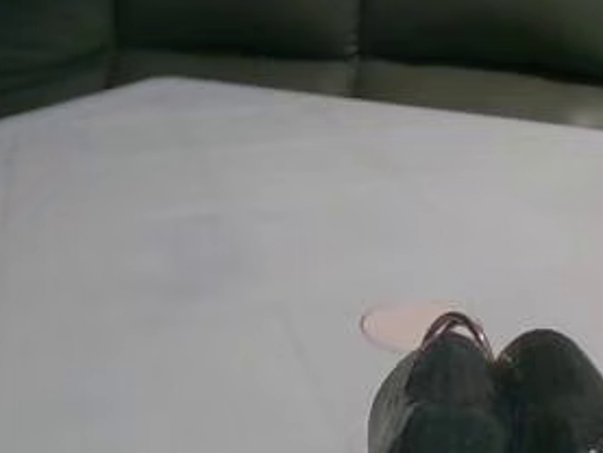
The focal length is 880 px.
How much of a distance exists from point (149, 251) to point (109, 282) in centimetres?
3.9

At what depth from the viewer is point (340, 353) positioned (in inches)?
13.14

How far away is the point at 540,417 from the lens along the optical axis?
0.071 metres

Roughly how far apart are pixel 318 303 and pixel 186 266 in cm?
7.2

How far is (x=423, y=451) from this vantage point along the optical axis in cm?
6.6

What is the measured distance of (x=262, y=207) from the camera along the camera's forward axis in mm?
501

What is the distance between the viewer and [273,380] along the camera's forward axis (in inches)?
12.42

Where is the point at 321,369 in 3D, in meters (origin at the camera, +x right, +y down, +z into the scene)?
(0.007, 0.052, 0.322)

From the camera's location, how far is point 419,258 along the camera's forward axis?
432 mm

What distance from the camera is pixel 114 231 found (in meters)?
0.458

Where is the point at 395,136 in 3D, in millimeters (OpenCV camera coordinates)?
(78, -74, 740)

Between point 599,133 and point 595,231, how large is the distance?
348 mm

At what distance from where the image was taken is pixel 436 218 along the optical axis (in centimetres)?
48.8

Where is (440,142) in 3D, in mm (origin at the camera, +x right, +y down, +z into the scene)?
(116, -69, 736)

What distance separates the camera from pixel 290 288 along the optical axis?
1.285 ft
